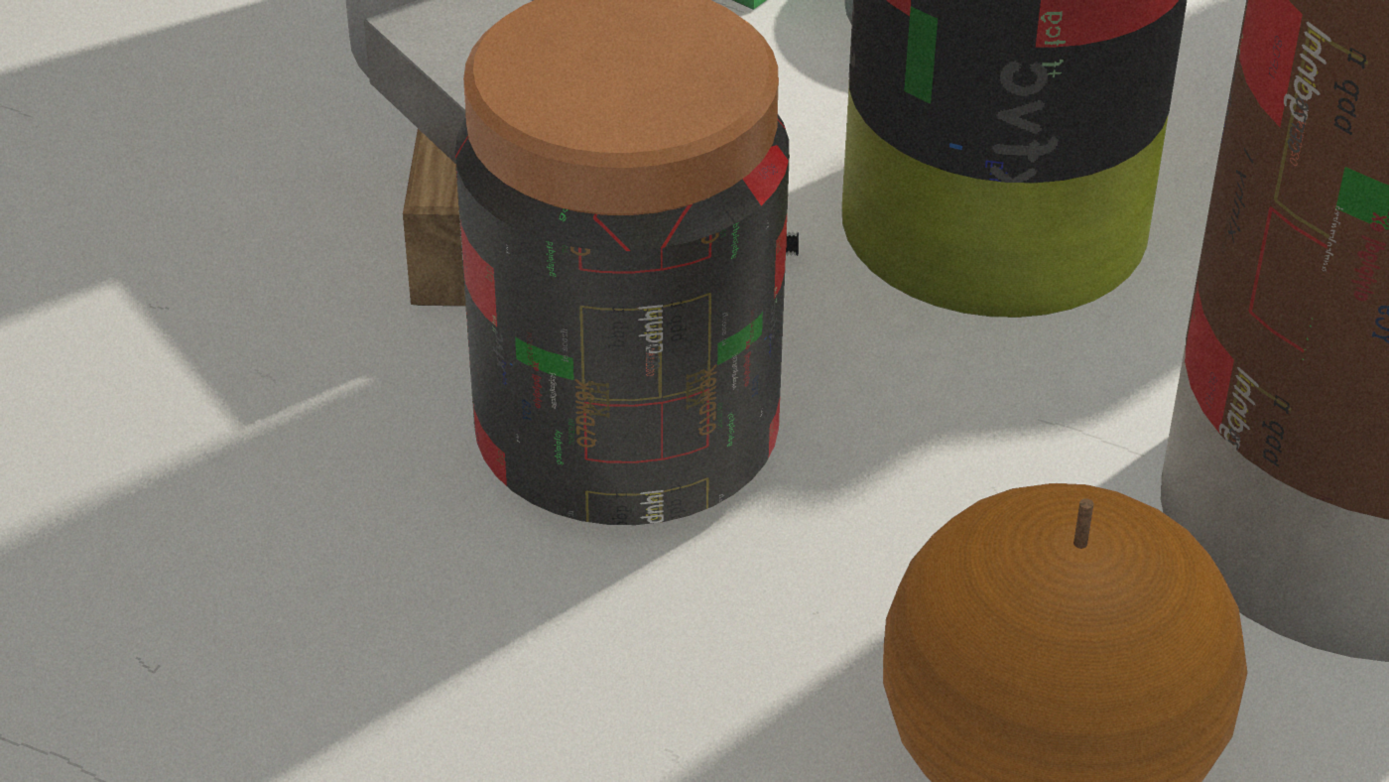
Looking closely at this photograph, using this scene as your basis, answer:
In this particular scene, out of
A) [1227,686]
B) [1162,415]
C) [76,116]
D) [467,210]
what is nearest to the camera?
[1227,686]

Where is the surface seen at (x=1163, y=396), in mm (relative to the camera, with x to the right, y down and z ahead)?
(107, 1, 581)

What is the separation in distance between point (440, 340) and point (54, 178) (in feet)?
0.391

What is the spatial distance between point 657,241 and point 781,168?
0.112ft

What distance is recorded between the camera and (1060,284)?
1.958 ft

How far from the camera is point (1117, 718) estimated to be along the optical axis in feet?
1.464

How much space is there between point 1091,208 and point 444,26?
15.9cm

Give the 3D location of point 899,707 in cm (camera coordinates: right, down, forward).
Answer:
(3.8, 5.8, 47.0)

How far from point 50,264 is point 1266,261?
296mm

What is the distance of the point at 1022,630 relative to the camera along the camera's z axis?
44.9 cm

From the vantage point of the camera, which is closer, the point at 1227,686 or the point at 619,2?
the point at 1227,686

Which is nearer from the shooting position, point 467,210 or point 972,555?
point 972,555

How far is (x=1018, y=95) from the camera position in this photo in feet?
1.832

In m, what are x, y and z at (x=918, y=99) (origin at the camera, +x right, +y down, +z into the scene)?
(0.050, -0.065, 0.570)

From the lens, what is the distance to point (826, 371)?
23.09 inches

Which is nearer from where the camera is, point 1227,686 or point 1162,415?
point 1227,686

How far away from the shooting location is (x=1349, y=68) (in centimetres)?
44.0

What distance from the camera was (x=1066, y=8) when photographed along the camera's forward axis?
0.543 m

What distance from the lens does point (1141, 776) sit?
0.452m

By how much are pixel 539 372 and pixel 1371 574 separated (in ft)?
0.563

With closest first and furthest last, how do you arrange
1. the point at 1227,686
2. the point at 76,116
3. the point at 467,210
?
the point at 1227,686, the point at 467,210, the point at 76,116

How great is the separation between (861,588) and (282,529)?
125 millimetres

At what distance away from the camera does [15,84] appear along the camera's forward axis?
2.196 feet
